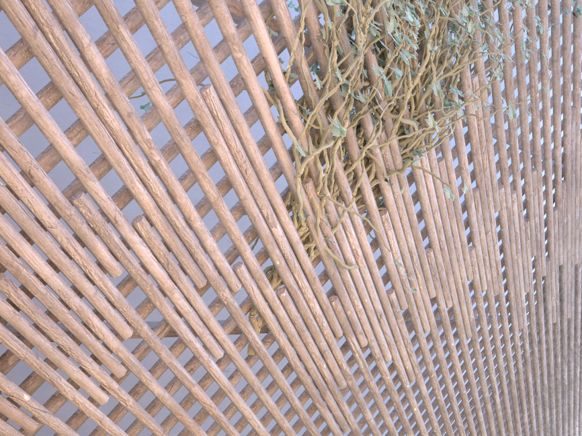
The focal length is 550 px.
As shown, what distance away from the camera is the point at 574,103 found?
9.04 feet

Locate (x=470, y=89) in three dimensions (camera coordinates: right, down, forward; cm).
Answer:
(60, -40, 216)

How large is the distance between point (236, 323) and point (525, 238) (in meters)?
1.65

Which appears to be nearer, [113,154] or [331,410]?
[113,154]

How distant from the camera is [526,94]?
242 centimetres

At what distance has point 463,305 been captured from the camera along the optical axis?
8.03ft

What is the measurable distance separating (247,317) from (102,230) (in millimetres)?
2151

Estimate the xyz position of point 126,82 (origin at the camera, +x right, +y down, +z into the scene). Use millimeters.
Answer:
(-352, -265, 1388)

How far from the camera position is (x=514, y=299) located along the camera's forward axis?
2774 mm

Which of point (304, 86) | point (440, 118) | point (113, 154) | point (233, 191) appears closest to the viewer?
point (113, 154)

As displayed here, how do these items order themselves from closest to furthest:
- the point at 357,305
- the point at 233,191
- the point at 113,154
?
1. the point at 113,154
2. the point at 357,305
3. the point at 233,191

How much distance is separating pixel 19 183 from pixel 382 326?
1326 millimetres

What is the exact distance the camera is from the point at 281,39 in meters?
1.67

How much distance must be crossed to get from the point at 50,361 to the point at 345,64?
111 centimetres

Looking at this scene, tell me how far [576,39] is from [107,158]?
2.07 meters

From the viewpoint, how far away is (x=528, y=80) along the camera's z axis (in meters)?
4.59

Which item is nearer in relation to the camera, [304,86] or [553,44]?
[304,86]

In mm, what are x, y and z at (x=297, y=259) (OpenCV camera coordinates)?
(19, 119, 1750)

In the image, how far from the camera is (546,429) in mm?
3647

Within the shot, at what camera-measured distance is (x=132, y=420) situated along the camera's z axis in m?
2.98

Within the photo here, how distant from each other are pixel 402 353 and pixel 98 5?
4.95 feet

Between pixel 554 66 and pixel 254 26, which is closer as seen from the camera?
pixel 254 26

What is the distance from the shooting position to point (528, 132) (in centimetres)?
250
